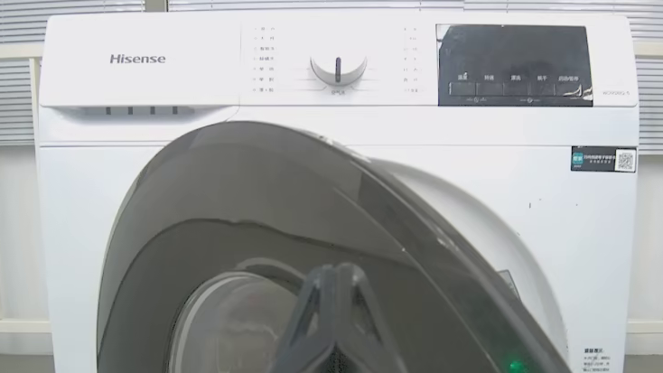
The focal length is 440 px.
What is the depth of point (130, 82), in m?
0.426
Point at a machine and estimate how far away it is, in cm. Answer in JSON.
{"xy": [381, 150], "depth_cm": 42.4}
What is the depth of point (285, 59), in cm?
42.3
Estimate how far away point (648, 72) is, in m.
1.256
